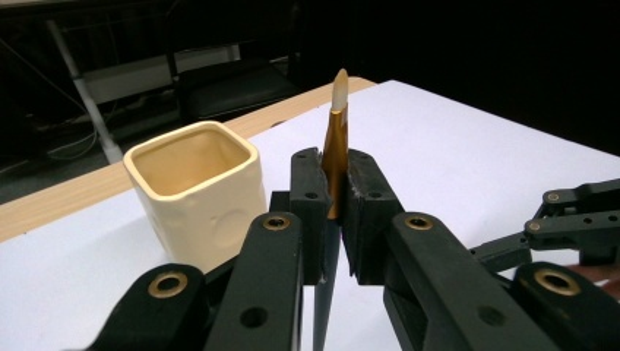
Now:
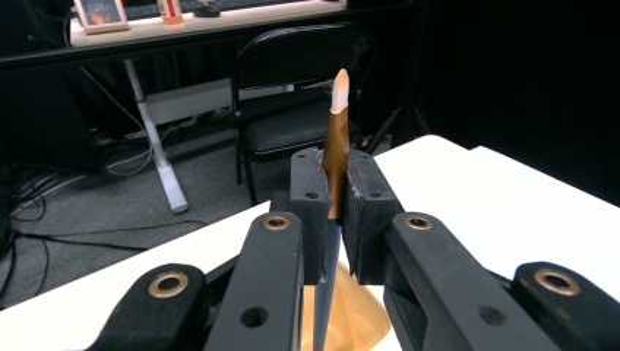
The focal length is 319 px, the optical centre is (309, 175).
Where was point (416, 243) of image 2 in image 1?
on the gripper
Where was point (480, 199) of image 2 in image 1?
[386, 117]
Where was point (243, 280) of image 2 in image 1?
on the gripper
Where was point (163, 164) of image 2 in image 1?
[109, 145]
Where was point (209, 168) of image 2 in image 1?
hidden
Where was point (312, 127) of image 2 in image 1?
[256, 91]
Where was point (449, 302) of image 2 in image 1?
on the gripper
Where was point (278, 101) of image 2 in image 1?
[222, 69]
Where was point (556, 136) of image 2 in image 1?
[477, 86]
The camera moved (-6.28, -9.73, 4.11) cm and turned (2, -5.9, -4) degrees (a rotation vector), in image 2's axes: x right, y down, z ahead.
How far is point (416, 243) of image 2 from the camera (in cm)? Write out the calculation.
In image 1: it moves with the camera, so can't triangulate
Depth by eye ≈ 6.7 cm
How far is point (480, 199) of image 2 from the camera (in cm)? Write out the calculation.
In image 1: (386, 117)
Lens distortion: small
With the camera's turn undone = (386, 117) rotated by (-2, 5.9, 4) degrees = (425, 134)
Disparity in y = 134 - 199 = -65 px
Pixels from centre = 134 - 175 = -41 px
Depth = (focal length × move down - pixels from centre × move ahead) / disparity = (319 × (-9.73) - (-41) × 4.11) / (-65) = (-3103.87 - (-168.51)) / (-65) = -2935.36 / (-65) = 45.2 cm
